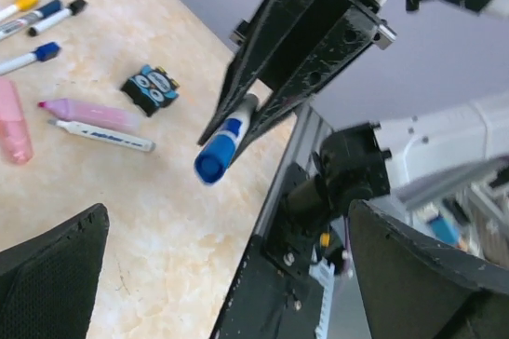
Give the along-axis distance from the fingertip plane to the blue cap at column 211, row 163. I need it in meters. A rough figure will do.

0.04

distance left right from fingers to the blue cap at column 211, row 163 (meters)? A rough figure will do. Count right as positive.

-0.01

Is the pink highlighter at column 1, row 95 left or right of the robot hand?

left

how much further does the gripper need to advance to be level with the pink highlighter at column 1, row 95
I need it in meters. A rough figure will do.

0.18

Estimate depth: the white pen at column 94, row 132. I need it in meters. A rough figure will do.

0.39

